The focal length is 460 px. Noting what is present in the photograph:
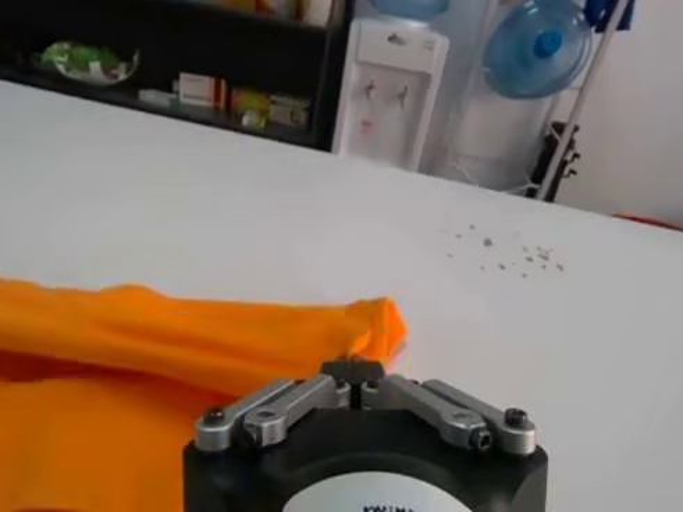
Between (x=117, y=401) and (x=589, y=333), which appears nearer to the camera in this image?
(x=117, y=401)

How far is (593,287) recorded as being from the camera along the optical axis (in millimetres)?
428

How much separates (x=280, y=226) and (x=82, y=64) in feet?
5.47

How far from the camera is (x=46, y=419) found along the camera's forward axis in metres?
0.23

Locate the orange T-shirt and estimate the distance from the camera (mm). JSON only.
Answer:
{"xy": [127, 348], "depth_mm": 260}

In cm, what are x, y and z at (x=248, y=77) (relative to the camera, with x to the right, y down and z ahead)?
(-36.5, -69.6, 178.9)

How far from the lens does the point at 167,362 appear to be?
0.26m

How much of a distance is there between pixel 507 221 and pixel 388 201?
134 millimetres

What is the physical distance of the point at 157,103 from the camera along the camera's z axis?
1691 mm

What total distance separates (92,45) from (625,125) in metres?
2.08

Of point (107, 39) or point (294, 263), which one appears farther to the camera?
point (107, 39)

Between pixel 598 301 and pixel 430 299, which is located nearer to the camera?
pixel 430 299

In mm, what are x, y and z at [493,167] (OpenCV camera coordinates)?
(595, -347, 1831)

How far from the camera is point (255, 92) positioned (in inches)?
70.07

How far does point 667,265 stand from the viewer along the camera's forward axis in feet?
1.61

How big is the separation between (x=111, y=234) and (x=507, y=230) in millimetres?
389

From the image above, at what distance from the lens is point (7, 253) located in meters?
0.33

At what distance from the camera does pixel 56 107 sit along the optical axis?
1.933 ft
